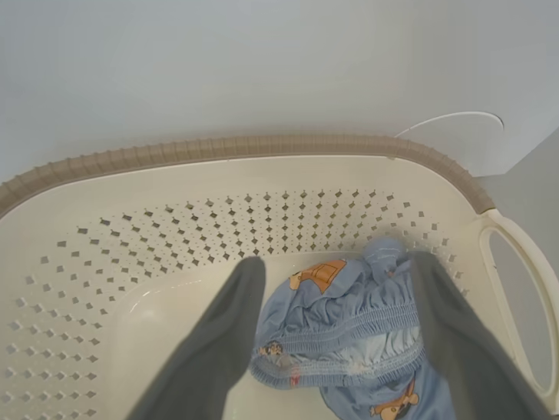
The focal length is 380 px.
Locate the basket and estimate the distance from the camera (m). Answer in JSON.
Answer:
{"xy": [203, 149], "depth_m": 0.247}

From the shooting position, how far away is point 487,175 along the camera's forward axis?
0.352 metres

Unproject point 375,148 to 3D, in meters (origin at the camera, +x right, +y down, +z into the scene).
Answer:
(0.064, -0.040, 0.242)

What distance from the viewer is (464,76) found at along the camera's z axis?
21.9cm

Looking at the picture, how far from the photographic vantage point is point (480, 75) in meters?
0.218

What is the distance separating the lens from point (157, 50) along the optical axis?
0.188m

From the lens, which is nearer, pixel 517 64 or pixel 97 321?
pixel 517 64

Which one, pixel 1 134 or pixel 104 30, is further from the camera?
pixel 1 134

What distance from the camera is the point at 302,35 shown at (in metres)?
0.185

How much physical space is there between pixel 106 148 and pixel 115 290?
0.115 meters

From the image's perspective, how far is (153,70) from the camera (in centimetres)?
19.8

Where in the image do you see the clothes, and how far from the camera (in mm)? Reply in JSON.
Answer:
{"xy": [358, 343], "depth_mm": 266}

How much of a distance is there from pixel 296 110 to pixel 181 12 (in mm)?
84

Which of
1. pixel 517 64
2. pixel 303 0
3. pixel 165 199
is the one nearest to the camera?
pixel 303 0

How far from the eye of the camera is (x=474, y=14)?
0.178m

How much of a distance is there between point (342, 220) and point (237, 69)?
15.3 cm

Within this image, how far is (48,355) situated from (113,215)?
9.2 centimetres

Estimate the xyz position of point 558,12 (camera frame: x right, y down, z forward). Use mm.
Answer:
(149, -107, 177)

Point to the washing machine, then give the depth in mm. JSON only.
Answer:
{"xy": [164, 43], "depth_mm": 184}

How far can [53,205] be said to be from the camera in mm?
238
